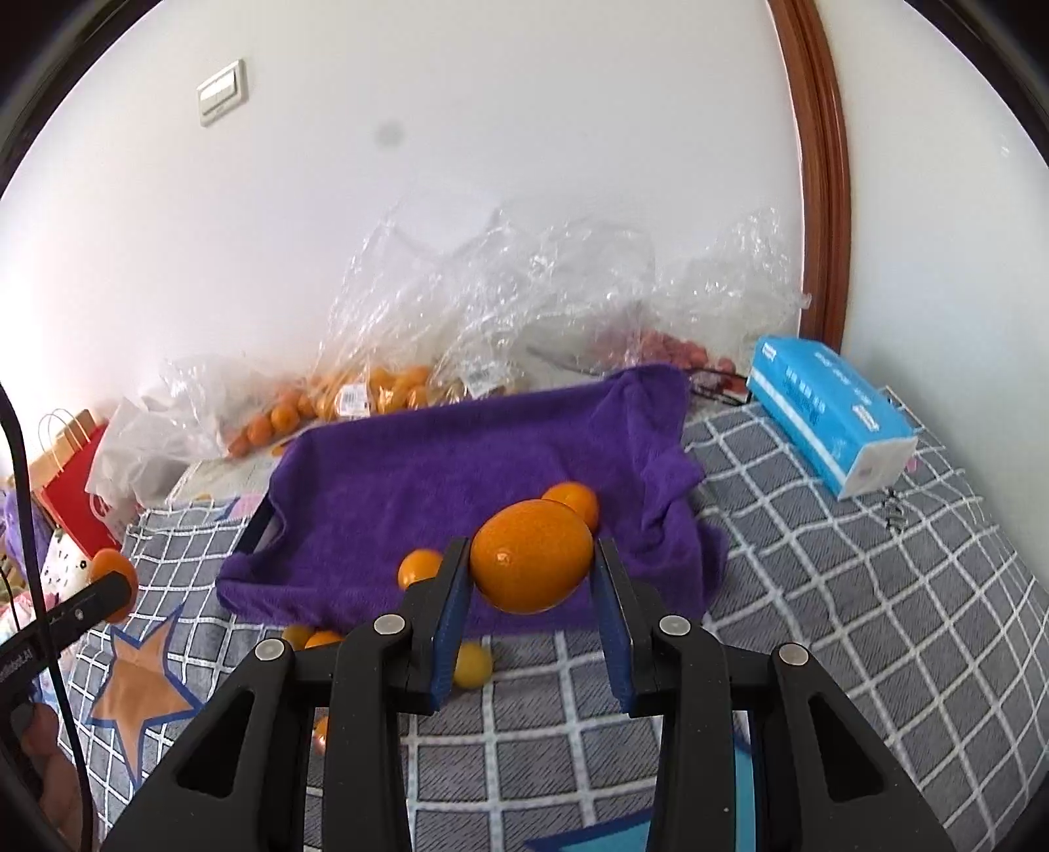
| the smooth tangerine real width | 35 mm |
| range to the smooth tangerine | 99 mm |
